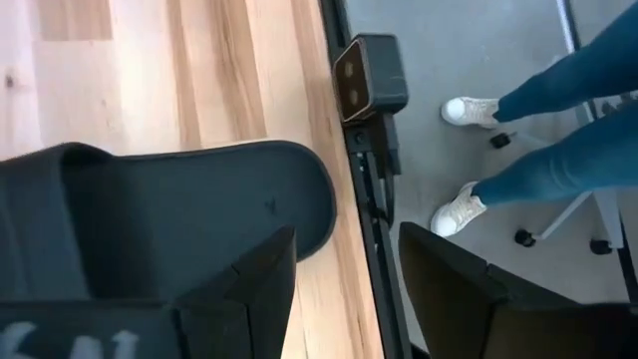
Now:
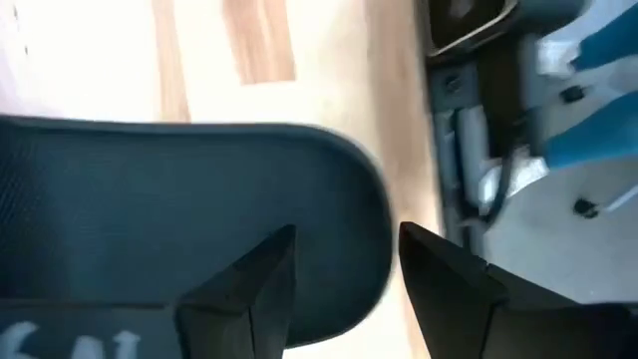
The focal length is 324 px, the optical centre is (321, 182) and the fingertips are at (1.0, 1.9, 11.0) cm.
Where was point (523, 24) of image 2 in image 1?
[380, 108]
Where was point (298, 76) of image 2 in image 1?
[267, 133]
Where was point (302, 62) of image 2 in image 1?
[270, 125]
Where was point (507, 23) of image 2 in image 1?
[373, 107]
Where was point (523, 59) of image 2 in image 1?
[386, 125]
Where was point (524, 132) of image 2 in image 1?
[392, 163]
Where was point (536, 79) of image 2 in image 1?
[393, 135]
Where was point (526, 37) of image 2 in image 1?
[385, 114]
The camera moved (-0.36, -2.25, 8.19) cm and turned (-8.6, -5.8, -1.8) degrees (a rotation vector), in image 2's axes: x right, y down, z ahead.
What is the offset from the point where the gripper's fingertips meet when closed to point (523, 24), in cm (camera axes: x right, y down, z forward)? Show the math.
In image 1: (380, 108)
Lens distortion: small
Corrected for the turn = (380, 108) rotated by (8.6, 5.8, 1.8) degrees = (422, 55)
Disparity in x = 422 − 523 = -101 px
Pixels from centre = 422 − 321 = 101 px
Depth = (focal length × move right − pixels from centre × move ahead) ÷ disparity = (324 × (-0.36) − 101 × 8.19) ÷ (-101) = (-116.64 − 827.19) ÷ (-101) = -943.83 ÷ (-101) = 9.3 cm
Right of the camera = (x − centre x) × depth ÷ focal length = (523 − 321) × 9.3 ÷ 324 = 5.8 cm
Down from the camera = (y − centre y) × depth ÷ focal length = (24 − 182) × 9.3 ÷ 324 = -4.5 cm
From the fingertips = (right, down, depth) − fingertips = (5.8, -4.5, 9.3) − (1.0, 1.9, 11.0) = (4.8, -6.4, -1.7) cm
If I closed now, would that point be between the fingertips? no
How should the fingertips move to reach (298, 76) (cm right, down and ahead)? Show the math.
In image 1: (267, 133)
Lens distortion: small
Corrected for the turn = (267, 133) rotated by (8.6, 5.8, 1.8) degrees = (301, 81)
Disparity in y = 81 − 76 = 5 px, too small to triangulate
Depth ≈ 13.0 cm
Right of the camera = (x − centre x) × depth ÷ focal length = (298 − 321) × 13.0 ÷ 324 = -0.9 cm
Down from the camera = (y − centre y) × depth ÷ focal length = (76 − 182) × 13.0 ÷ 324 = -4.3 cm
From the fingertips = (right, down, depth) − fingertips = (-0.9, -4.3, 13.0) − (1.0, 1.9, 11.0) = (-1.9, -6.2, 2.0) cm
If I closed now, would that point be between the fingertips? no
